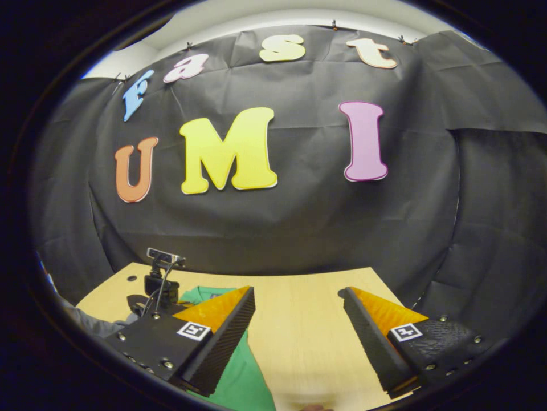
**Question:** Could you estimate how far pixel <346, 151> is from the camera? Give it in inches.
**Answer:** I'd say 21.2 in.

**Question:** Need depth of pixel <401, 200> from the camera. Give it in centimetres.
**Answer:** The depth is 53.9 cm.

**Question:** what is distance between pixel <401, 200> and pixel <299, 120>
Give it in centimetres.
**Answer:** I get 47.8 cm.

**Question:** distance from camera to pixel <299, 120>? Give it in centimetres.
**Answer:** I'd estimate 55.0 cm.

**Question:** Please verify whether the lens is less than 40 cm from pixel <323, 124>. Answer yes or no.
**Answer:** no

